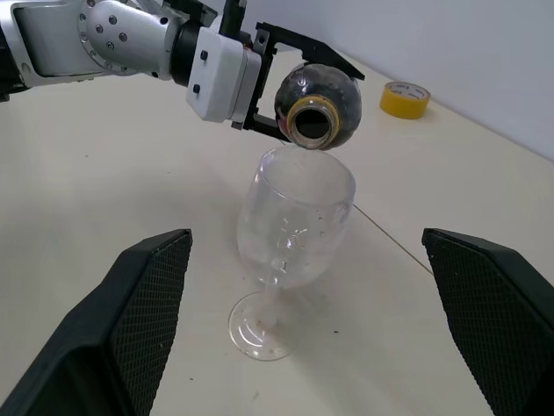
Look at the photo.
the surface at (133, 368) depth: 6.3 centimetres
the surface at (263, 316) depth: 31.4 centimetres
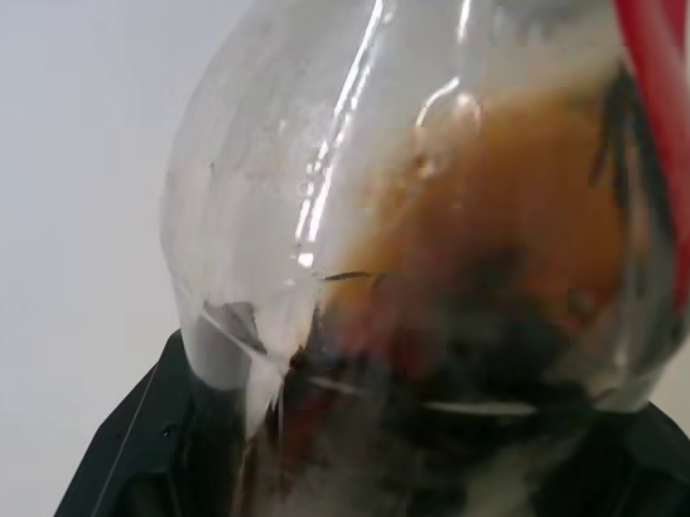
the surface at (646, 470) depth: 6.4 centimetres
the surface at (146, 424) depth: 6.5 centimetres
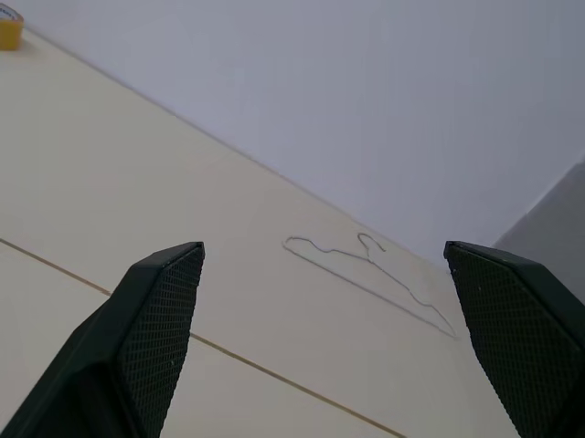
the surface at (275, 54) depth: 57.4 centimetres
the surface at (128, 380) depth: 5.9 centimetres
